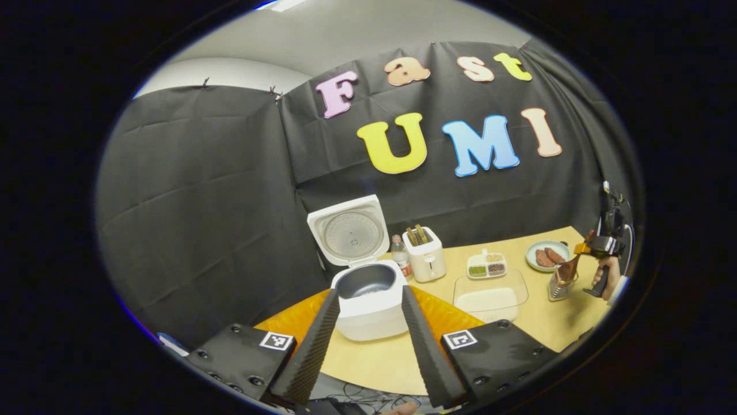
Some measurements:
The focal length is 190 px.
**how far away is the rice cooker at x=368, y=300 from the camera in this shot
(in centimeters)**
About 42 cm

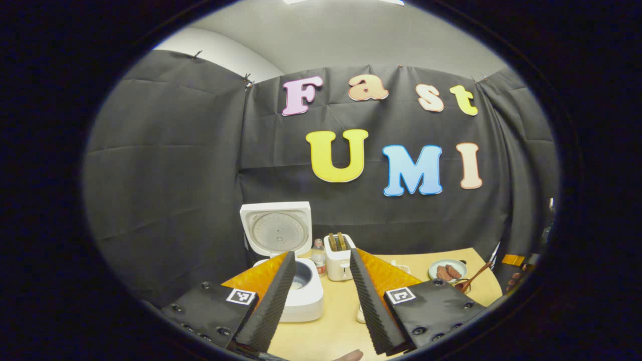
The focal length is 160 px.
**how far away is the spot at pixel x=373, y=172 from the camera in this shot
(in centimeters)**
About 88 cm

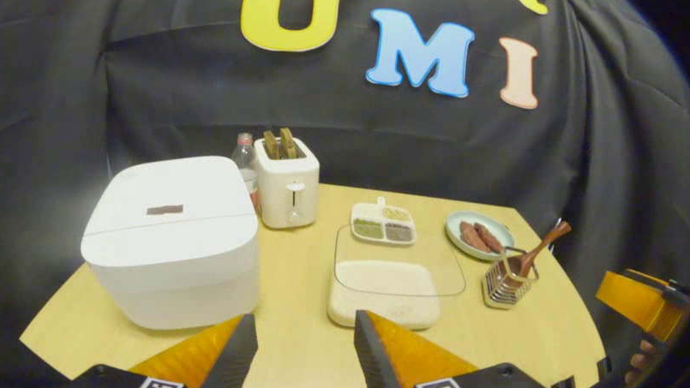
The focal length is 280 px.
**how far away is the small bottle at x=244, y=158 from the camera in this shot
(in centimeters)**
About 60 cm

